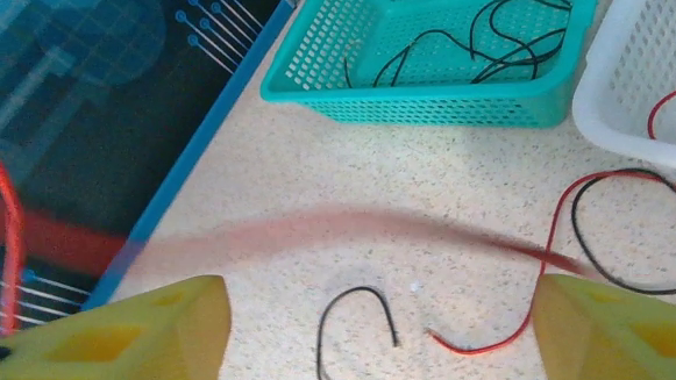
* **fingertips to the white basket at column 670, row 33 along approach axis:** 0.28 m.
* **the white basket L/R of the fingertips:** Right.
